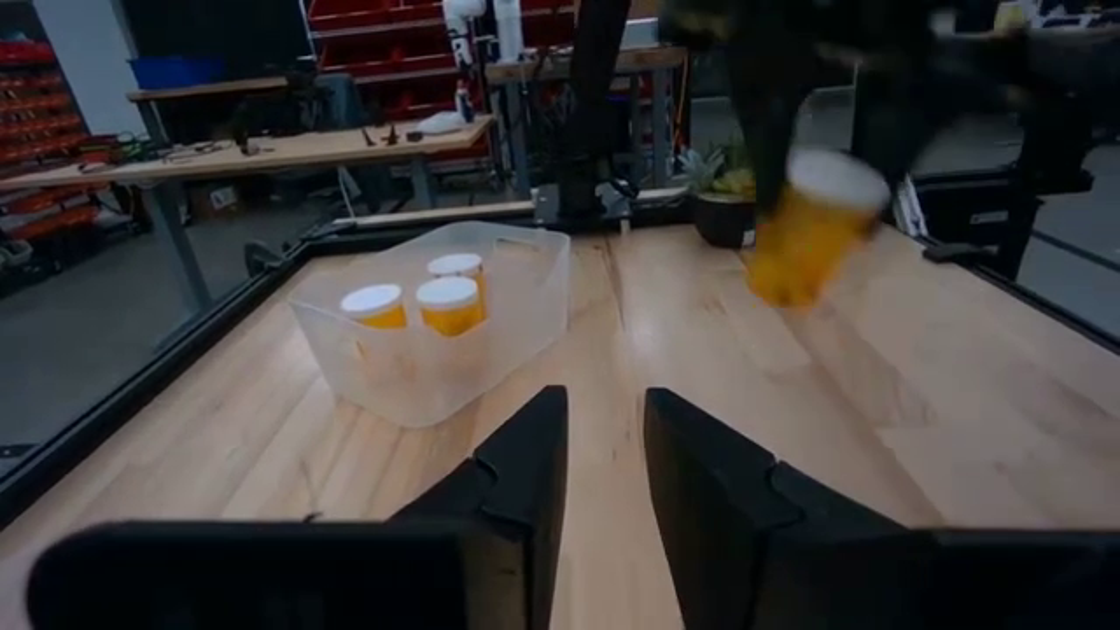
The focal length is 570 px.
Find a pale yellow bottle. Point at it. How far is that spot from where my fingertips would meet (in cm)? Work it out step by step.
Where the fingertips would meet: at (617, 420), depth ≈ 11.0 cm
Pale yellow bottle: at (448, 298), depth ≈ 41.4 cm
Forward = object depth − fingertip depth = 41.4 − 11.0 = 30.4 cm
Right of the fingertips ≈ -9.5 cm
Down from the fingertips ≈ -3.6 cm
Straight-line distance = √(forward² + right² + down²) = √(30.4² + (-9.5)² + (-3.6)²) = 32.1 cm
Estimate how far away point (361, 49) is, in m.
3.54
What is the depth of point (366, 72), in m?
3.49
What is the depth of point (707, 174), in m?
0.64
